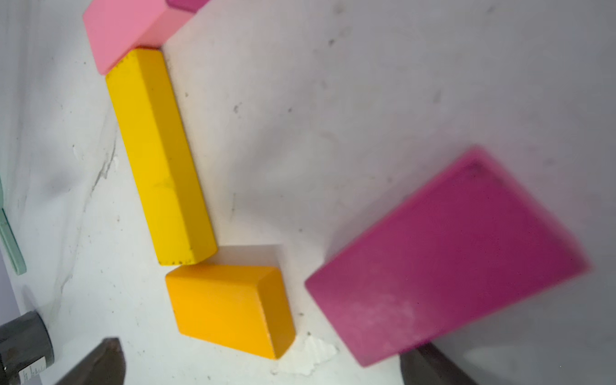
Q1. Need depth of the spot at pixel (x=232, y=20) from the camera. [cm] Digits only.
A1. 10.8

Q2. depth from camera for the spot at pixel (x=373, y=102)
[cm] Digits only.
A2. 9.3

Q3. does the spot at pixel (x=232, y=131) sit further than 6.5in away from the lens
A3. no

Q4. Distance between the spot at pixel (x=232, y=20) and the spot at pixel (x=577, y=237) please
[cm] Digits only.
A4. 11.5

